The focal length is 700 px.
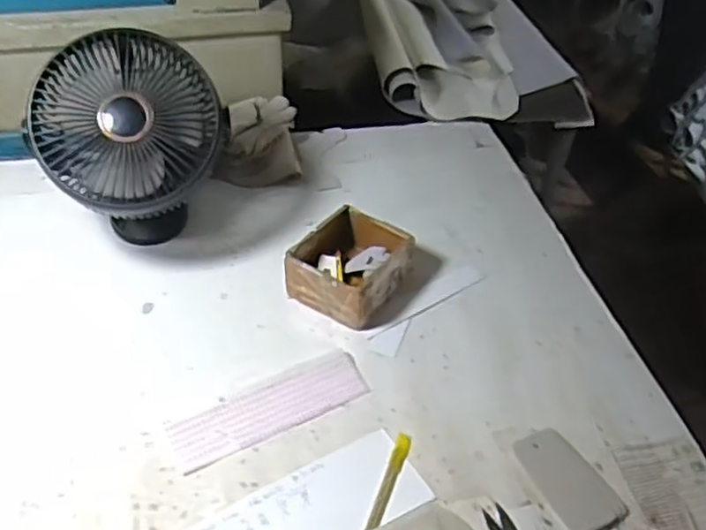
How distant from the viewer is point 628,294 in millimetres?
2096

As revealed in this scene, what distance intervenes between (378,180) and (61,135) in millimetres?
438

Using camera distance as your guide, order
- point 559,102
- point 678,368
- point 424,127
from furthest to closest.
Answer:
point 678,368 > point 559,102 > point 424,127

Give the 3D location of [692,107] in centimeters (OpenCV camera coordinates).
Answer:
(114.0, -52.9, 234.7)

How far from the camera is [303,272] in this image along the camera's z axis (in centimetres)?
79.1

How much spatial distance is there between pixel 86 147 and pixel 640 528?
67.7 centimetres

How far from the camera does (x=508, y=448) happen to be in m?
0.697

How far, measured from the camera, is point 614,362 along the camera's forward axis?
79.7 centimetres

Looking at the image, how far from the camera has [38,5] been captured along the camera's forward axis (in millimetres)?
868

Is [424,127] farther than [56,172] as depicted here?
Yes

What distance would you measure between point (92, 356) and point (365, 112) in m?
0.922

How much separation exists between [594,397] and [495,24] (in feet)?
4.491

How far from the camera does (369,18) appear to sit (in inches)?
59.95

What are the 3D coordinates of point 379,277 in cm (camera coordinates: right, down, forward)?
(3.0, 1.4, 79.0)

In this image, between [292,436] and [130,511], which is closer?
[130,511]

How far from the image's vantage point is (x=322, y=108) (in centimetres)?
151.6

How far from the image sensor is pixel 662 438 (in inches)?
28.51

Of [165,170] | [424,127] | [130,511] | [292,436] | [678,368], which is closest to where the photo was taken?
[130,511]

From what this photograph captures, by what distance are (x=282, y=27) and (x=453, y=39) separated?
79.8 centimetres

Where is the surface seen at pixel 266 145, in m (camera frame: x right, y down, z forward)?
(-0.121, -0.168, 0.983)

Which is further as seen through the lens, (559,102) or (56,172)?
(559,102)

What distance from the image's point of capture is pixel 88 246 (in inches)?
34.49

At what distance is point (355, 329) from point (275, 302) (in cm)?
9.9
